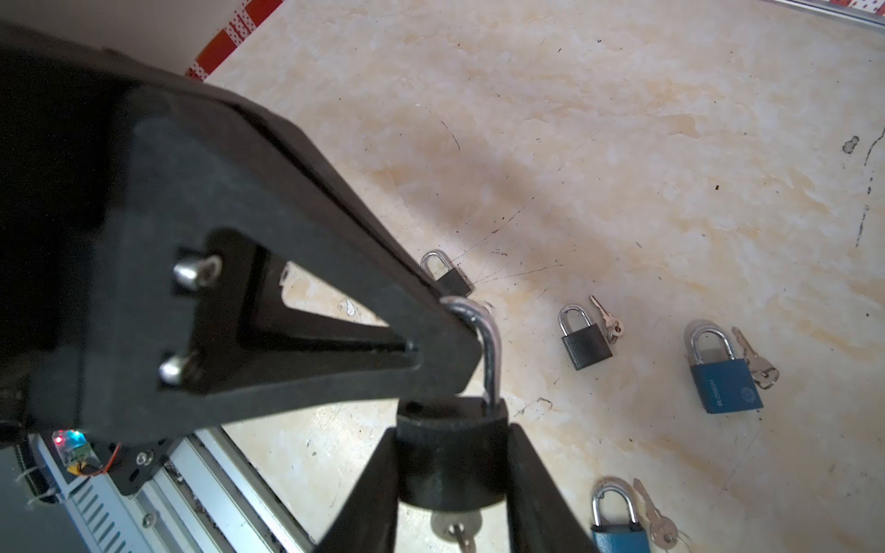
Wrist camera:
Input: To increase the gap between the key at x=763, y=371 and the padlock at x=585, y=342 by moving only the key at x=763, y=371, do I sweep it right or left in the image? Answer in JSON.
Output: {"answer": "right"}
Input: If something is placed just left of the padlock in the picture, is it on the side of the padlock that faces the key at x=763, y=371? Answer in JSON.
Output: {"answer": "no"}
